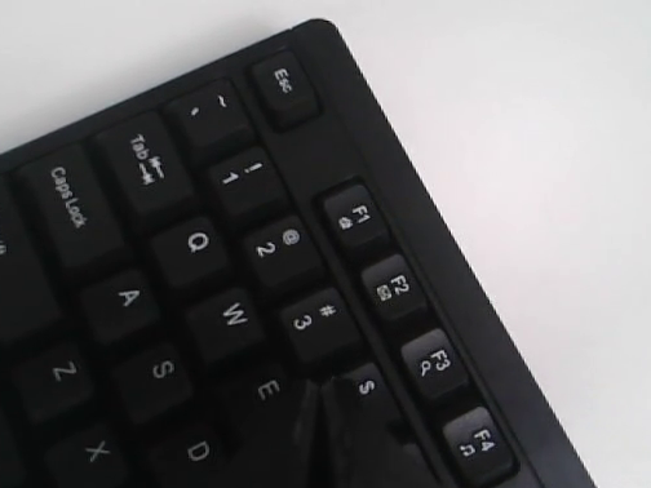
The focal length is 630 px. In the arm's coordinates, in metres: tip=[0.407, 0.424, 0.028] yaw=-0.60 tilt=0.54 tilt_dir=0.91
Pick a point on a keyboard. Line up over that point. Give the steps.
Keyboard: pixel (123, 283)
Going straight down, the gripper lands at: (313, 450)
Error right in the picture ≈ -0.043 m
Error up in the picture ≈ 0.037 m
Picture right, in the arm's axes = (cos(yaw), sin(yaw)) = (cos(-0.60), sin(-0.60)) = (0.825, -0.565)
Picture up, in the arm's axes = (-sin(yaw), cos(yaw)) = (0.565, 0.825)
Move = error right · picture right + error up · picture up = -0.043 · (0.825, -0.565) + 0.037 · (0.565, 0.825) = (-0.015, 0.055) m
Target = tip + move = (0.407, 0.424) + (-0.015, 0.055) = (0.392, 0.479) m
Length of the move = √((-0.015)² + 0.055²) = 0.057 m
Lined up before the move (within 0.02 m)? 0.057 ≥ 0.02, so no
